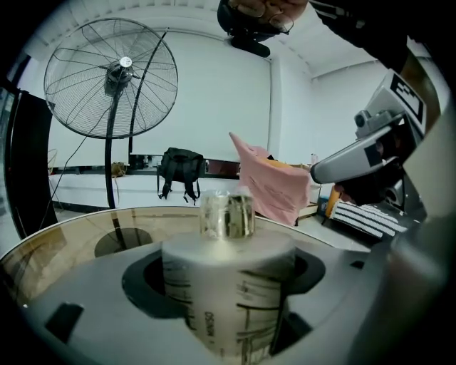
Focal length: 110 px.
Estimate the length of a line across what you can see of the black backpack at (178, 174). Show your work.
Actual size ≈ 40.4 cm
Opposite edges: (156, 170), (198, 178)
Apparent size = sqrt((198 - 156)^2 + (178 - 170)^2) = 43 px
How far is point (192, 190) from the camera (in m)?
1.004
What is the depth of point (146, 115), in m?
0.445
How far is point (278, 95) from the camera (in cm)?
124.6
